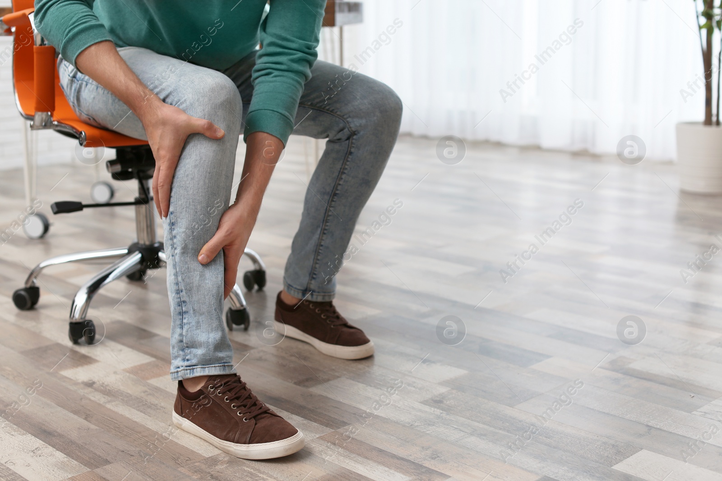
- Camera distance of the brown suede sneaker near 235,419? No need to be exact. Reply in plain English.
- Its depth is about 207 centimeters.
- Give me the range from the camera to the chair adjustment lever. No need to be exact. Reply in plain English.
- Somewhere near 278 centimeters.
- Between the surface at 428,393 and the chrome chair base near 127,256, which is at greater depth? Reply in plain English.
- The chrome chair base near 127,256 is further away.
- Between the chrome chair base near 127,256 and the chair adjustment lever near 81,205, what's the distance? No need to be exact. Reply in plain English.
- It comes to 17 centimeters.
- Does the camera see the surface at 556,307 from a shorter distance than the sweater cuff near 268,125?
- No
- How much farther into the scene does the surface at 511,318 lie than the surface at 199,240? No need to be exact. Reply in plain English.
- Just about 67 centimeters.
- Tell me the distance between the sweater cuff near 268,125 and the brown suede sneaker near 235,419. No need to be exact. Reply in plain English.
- Straight line: 55 centimeters.
